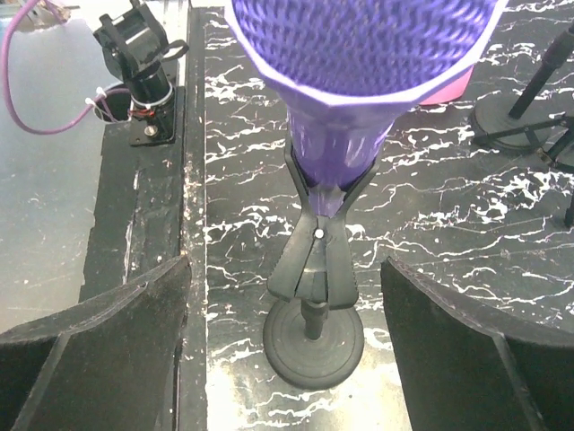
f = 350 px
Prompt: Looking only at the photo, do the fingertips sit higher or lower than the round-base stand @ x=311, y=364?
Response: higher

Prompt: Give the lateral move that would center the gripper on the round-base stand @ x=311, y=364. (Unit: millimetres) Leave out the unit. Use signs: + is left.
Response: -27

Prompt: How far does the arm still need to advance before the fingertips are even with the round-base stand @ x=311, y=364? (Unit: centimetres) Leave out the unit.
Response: 4.4

